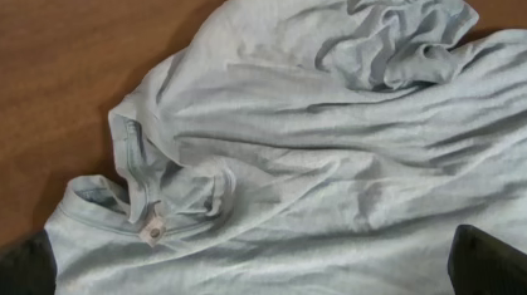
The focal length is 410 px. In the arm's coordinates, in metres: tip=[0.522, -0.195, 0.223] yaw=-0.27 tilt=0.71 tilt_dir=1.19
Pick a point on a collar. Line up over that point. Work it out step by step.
Collar: at (147, 210)
Where the gripper would land: (226, 219)
Offset right in the picture ~ -0.058 m
Offset up in the picture ~ 0.007 m
Picture right, in the arm's axes = (cos(yaw), sin(yaw)) = (cos(-0.27), sin(-0.27)) = (0.964, -0.267)
Picture up, in the arm's axes = (-sin(yaw), cos(yaw)) = (0.267, 0.964)
Move = offset right * picture right + offset up * picture up = -0.058 * (0.964, -0.267) + 0.007 * (0.267, 0.964) = (-0.054, 0.022) m
New position = tip + move = (0.522, -0.195) + (-0.054, 0.022) = (0.468, -0.173) m
Distance to move = sqrt((-0.054)**2 + 0.022**2) = 0.058 m
Lined up to begin with (within 0.02 m)? 0.058 >= 0.02, so no
